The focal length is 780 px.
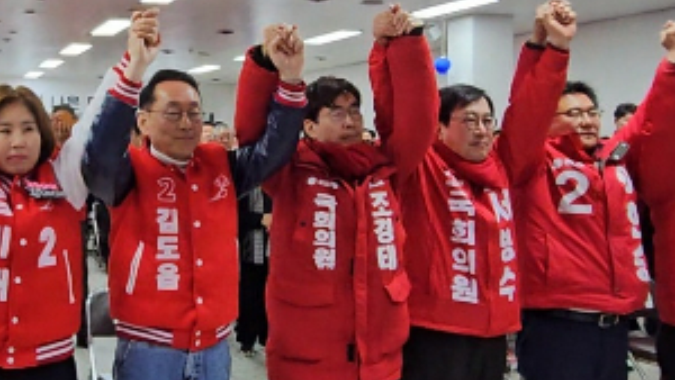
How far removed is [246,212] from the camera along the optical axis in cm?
584

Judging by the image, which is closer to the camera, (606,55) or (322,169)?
(322,169)

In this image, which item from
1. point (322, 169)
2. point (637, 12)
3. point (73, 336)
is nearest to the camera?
point (73, 336)

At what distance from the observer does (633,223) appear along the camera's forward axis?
2870 millimetres

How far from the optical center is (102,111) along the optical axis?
2.01 meters

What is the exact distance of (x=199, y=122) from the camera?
223 cm

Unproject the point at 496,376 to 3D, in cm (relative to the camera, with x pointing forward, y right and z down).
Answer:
(265, 47, 58)

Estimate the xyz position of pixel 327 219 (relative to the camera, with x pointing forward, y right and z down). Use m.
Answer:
(2.36, -0.04, 0.08)

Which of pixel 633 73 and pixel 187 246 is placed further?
pixel 633 73

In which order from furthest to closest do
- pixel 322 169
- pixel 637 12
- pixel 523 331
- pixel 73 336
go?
pixel 637 12, pixel 523 331, pixel 322 169, pixel 73 336

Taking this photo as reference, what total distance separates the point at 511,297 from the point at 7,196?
158 cm

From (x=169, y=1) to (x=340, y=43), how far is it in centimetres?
427

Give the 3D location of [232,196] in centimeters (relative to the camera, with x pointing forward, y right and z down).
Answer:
(235, -32, 2)

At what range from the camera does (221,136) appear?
20.5 feet

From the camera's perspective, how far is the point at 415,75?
2.45 metres

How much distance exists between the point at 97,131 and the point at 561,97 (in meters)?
1.60

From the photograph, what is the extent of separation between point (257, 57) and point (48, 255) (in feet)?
2.82

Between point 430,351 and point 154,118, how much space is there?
3.71 feet

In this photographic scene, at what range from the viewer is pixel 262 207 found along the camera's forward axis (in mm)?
5649

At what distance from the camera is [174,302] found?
7.01 feet

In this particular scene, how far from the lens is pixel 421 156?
8.34 ft

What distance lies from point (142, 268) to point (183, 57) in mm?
12161

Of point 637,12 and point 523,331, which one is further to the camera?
point 637,12
